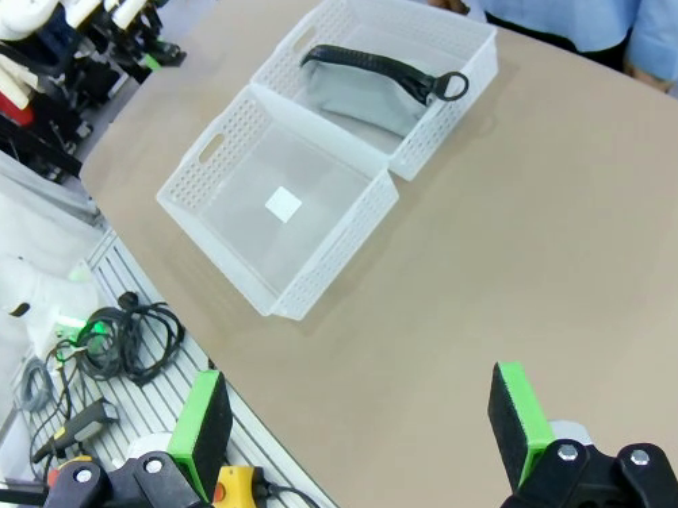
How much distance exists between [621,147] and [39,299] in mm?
989

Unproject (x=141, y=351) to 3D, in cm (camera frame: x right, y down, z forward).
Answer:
(-37.3, 18.6, 86.8)

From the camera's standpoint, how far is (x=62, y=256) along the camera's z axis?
6.379 feet

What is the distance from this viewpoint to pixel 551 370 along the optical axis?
43.7 centimetres

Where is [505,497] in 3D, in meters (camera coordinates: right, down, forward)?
(0.157, 0.235, 0.412)

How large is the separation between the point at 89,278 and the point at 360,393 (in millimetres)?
767

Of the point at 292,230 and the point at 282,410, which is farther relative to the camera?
the point at 292,230

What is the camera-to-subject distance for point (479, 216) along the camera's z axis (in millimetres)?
528

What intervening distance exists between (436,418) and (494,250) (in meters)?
0.19

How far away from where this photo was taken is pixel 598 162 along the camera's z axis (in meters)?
0.48

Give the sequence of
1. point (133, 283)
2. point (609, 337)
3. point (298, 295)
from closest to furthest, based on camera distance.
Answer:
point (609, 337)
point (298, 295)
point (133, 283)

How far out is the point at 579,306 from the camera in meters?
0.45

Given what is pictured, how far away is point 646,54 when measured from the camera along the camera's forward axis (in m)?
0.51

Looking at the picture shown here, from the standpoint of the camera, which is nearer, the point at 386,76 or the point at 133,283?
the point at 386,76

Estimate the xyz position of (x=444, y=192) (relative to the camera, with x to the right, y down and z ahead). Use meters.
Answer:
(0.122, -0.071, 0.558)

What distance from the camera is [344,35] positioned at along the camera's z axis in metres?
0.72

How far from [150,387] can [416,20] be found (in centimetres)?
74.7

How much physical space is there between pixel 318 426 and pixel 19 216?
68.99 inches

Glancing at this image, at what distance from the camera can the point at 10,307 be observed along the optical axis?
0.78 meters

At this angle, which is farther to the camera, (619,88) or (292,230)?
(292,230)

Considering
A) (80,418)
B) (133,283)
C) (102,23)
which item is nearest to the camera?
(102,23)

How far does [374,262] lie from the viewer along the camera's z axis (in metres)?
0.57

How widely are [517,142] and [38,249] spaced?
1.96 metres
